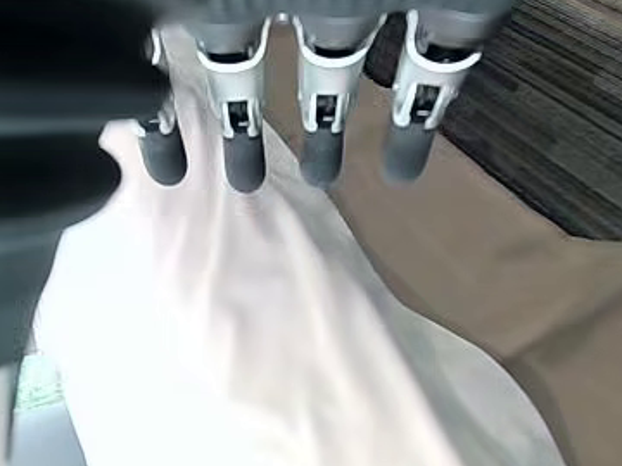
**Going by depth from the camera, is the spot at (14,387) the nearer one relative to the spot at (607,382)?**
Yep.

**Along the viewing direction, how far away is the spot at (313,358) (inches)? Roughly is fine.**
Approx. 13 inches.

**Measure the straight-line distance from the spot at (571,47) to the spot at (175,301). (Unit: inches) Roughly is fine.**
Approx. 20 inches.

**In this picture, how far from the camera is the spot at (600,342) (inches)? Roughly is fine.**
Approx. 16 inches.

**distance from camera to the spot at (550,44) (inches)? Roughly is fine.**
Approx. 26 inches.

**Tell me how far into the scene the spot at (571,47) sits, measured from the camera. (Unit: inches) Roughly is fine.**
Approx. 25 inches.

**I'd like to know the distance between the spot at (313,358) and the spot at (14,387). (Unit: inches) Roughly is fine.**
Approx. 11 inches.

